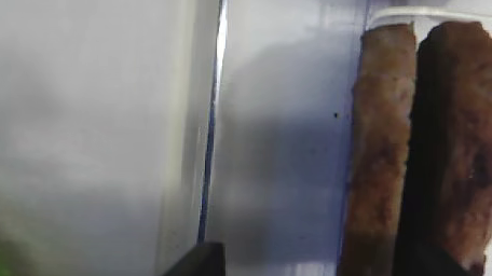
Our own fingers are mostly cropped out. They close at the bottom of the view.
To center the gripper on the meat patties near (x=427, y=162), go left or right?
Right.
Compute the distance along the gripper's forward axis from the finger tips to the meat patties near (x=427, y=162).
Approx. 2.4 centimeters.
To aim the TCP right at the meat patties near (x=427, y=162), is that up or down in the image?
Go up to aim at the meat patties near (x=427, y=162).
